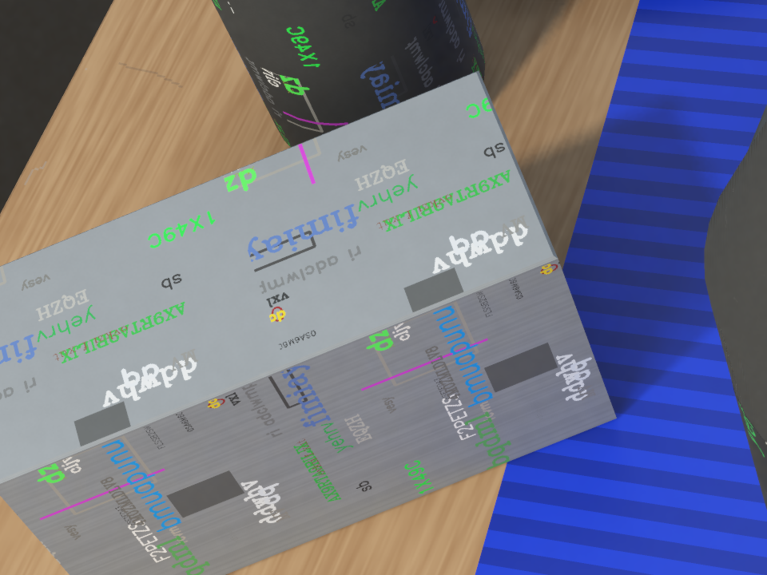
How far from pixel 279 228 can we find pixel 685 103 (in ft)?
0.525

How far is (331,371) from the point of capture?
0.628 meters

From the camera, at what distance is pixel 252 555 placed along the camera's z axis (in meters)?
0.692

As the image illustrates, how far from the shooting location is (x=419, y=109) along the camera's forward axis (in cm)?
65.1

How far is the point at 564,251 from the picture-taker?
2.377ft

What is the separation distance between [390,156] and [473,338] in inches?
2.13

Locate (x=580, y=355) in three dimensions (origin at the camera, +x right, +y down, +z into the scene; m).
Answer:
(0.053, 0.019, 0.658)

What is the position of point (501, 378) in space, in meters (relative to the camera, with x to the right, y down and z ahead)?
(0.032, 0.024, 0.655)

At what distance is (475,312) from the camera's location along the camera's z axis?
62.6 cm

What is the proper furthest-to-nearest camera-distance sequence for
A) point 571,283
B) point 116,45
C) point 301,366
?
point 116,45
point 571,283
point 301,366

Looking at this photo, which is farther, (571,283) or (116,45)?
(116,45)

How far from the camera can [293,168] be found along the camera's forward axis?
652 millimetres

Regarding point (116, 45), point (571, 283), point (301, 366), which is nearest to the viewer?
point (301, 366)

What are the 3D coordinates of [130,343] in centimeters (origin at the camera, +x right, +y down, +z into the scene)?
(-6.6, 1.5, 63.6)

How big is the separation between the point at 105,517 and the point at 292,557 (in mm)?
66

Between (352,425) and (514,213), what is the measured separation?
0.075 m

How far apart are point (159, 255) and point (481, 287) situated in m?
0.091

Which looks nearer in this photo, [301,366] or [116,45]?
[301,366]

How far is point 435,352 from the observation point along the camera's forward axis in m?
0.635

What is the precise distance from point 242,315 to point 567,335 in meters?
0.088

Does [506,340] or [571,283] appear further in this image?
[571,283]

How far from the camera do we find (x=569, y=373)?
663 mm

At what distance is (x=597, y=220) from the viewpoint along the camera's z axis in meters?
0.727
